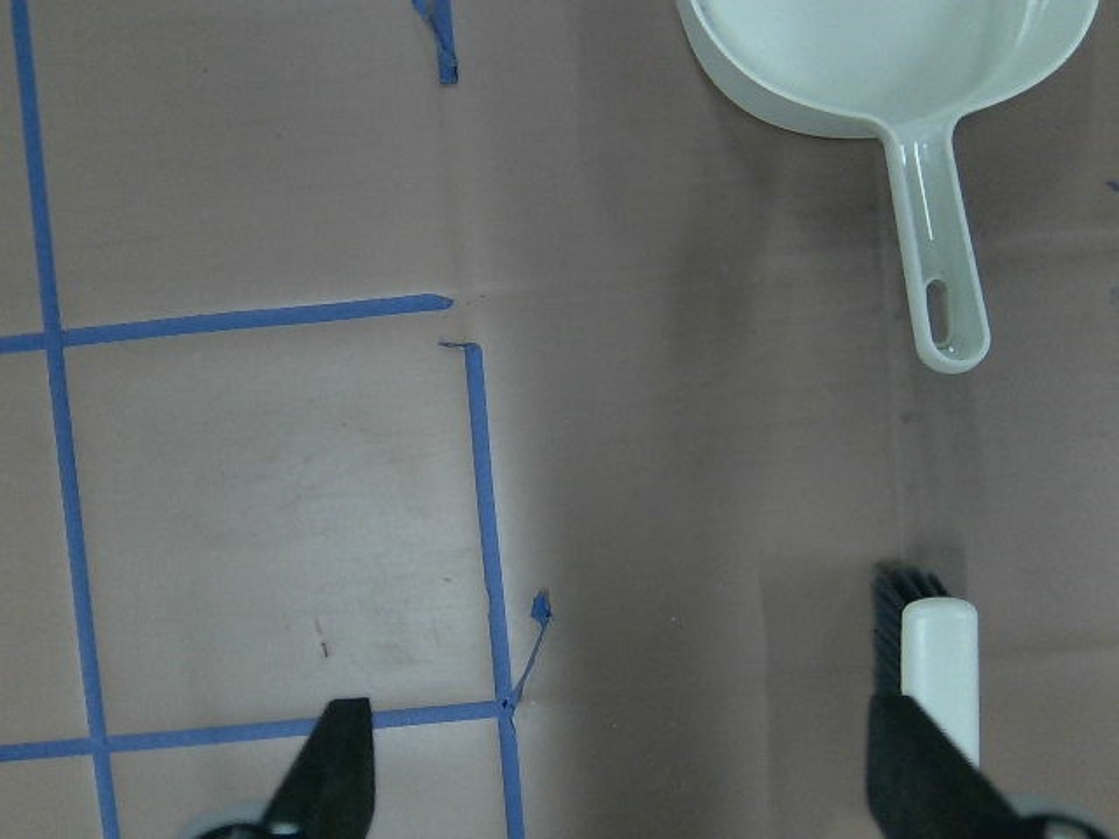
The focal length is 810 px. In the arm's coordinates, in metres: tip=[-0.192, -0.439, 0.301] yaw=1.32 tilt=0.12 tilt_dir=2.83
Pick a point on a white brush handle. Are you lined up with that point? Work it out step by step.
White brush handle: pixel (938, 624)
Where the gripper would land: (587, 526)
Error right in the picture ≈ 0.175 m
Error up in the picture ≈ -0.047 m
Picture right, in the arm's axes = (cos(yaw), sin(yaw)) = (cos(1.32), sin(1.32)) = (0.248, 0.969)
Picture up, in the arm's axes = (-sin(yaw), cos(yaw)) = (-0.969, 0.248)
Move = error right · picture right + error up · picture up = 0.175 · (0.248, 0.969) + (-0.047) · (-0.969, 0.248) = (0.089, 0.158) m
Goal = tip + move = (-0.192, -0.439) + (0.089, 0.158) = (-0.103, -0.281) m
Length of the move = √(0.089² + 0.158²) = 0.181 m
Lined up (within 0.02 m)? 0.181 ≥ 0.02, so no
